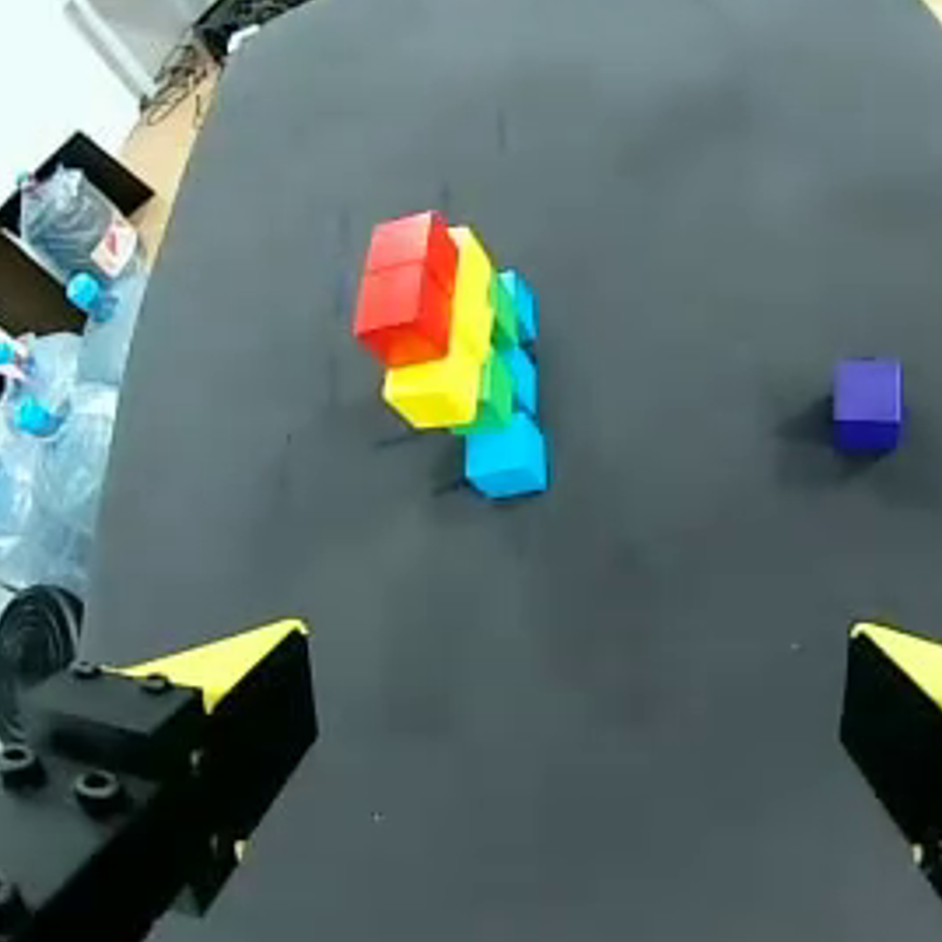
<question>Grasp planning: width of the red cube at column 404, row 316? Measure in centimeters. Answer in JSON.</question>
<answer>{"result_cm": 4.0}</answer>
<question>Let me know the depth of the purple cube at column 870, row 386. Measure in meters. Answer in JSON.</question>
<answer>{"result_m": 0.308}</answer>
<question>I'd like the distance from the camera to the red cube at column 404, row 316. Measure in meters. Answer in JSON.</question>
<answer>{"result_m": 0.290}</answer>
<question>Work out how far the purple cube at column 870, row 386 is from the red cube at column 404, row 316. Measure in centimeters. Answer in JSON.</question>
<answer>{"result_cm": 20.2}</answer>
